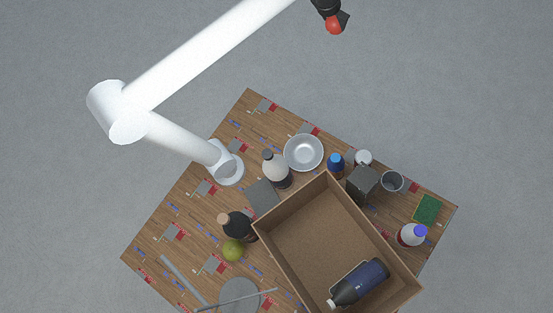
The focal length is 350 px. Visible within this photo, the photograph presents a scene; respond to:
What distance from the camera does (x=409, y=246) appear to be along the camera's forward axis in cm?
99.4

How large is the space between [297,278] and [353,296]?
0.592ft

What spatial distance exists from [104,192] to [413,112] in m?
1.866

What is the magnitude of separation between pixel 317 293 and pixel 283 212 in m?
0.271

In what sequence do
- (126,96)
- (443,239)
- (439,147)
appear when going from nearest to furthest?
(126,96) → (443,239) → (439,147)

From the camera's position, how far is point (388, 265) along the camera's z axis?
105.8cm

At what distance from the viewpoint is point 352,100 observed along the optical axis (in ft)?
6.594

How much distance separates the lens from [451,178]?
1.782 meters

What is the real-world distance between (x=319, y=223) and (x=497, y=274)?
1.061 meters

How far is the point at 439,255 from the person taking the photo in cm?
167.9

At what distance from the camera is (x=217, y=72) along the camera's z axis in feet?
7.319

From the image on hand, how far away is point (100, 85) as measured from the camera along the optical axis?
66.6 cm

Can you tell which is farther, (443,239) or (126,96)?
(443,239)

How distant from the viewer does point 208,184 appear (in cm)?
124.4

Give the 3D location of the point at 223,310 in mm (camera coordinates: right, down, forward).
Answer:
(-167, 481, 1089)

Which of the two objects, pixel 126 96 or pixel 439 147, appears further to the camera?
pixel 439 147

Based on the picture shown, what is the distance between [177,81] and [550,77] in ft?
6.711

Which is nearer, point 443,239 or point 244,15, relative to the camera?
point 244,15

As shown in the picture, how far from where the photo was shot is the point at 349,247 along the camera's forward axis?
43.03 inches

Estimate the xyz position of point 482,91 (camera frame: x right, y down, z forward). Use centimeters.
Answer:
(112.2, -35.4, 189.6)

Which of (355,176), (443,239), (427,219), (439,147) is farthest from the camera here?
(439,147)

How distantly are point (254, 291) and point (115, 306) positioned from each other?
1.185 metres

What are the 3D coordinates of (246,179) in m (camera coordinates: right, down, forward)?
(-0.105, 0.082, 1.225)
